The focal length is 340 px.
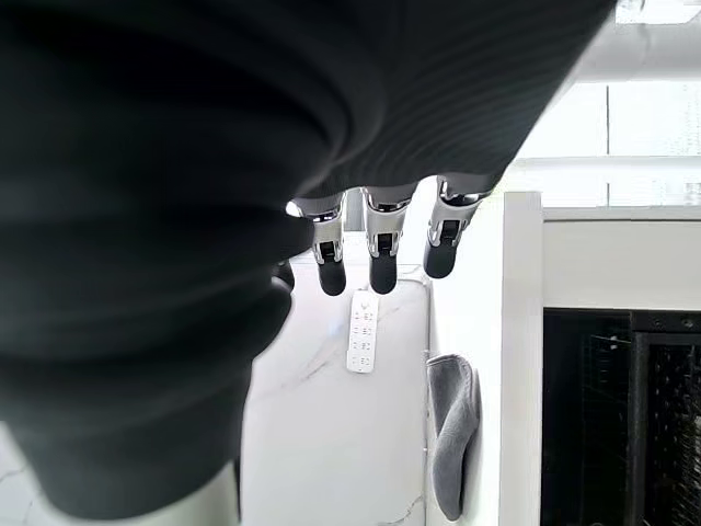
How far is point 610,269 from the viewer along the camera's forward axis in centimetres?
34.3

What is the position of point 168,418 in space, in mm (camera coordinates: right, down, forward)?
(-31, 25, 64)

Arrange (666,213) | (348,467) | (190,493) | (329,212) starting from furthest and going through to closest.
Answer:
(348,467)
(666,213)
(329,212)
(190,493)

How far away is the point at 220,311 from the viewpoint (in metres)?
0.066

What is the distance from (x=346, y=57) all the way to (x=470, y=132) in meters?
0.034

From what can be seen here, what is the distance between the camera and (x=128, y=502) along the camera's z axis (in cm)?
7.1

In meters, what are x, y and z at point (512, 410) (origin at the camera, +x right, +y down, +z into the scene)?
(0.172, 0.126, 0.338)

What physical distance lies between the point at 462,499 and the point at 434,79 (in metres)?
0.532

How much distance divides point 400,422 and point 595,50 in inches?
31.42

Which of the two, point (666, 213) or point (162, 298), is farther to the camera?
point (666, 213)

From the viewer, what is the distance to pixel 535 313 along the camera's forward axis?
0.327 metres

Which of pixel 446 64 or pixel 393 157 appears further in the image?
pixel 393 157

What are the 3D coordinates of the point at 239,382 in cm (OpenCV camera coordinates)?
(-2.0, 2.2, 7.3)

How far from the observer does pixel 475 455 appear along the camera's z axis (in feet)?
1.361

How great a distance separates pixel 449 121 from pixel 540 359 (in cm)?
31.9

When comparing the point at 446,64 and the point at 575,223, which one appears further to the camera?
the point at 575,223

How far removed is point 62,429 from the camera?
5.8 centimetres

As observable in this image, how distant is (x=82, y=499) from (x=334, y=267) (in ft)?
0.403

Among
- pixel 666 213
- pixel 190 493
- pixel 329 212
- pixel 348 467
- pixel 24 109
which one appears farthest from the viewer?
pixel 348 467

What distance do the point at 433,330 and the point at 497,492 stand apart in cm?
49.7

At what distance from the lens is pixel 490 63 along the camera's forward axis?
6.2 cm

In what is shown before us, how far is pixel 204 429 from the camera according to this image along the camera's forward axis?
0.229 ft

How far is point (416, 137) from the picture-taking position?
78mm
